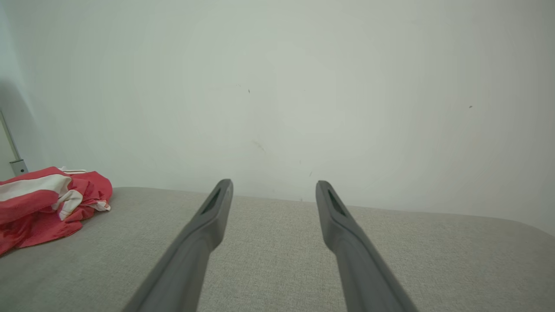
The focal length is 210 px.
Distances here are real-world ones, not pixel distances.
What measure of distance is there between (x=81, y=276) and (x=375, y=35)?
27.27 inches

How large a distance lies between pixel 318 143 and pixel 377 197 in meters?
0.23

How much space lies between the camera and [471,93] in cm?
47.5

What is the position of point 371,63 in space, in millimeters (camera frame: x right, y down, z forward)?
(229, -223, 510)

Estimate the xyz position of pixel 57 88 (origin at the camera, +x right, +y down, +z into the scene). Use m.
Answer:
(-0.830, -0.255, 0.766)

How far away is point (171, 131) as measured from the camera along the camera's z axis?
0.71 m

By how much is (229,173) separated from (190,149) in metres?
0.15

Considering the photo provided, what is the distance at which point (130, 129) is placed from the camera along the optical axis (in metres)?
0.74

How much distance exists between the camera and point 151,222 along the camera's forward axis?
0.38 m

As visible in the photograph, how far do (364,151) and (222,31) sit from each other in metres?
0.50

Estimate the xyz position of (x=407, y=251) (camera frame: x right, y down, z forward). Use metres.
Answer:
(0.185, 0.137, 0.298)

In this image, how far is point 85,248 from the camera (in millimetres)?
314

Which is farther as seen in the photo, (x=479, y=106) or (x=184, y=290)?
(x=479, y=106)

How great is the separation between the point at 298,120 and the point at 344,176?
8.18 inches

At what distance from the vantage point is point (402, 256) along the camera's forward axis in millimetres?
290

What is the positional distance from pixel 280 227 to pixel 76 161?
97.3 centimetres

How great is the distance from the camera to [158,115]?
70.2 cm

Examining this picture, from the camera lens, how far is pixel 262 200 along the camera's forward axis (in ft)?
1.57

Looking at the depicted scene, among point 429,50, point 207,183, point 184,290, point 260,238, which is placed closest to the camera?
point 184,290

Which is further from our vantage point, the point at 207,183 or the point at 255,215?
the point at 207,183

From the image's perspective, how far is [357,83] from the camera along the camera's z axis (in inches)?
20.91

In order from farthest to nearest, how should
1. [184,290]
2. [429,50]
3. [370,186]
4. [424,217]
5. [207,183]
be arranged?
1. [207,183]
2. [370,186]
3. [429,50]
4. [424,217]
5. [184,290]

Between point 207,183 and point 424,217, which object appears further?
point 207,183
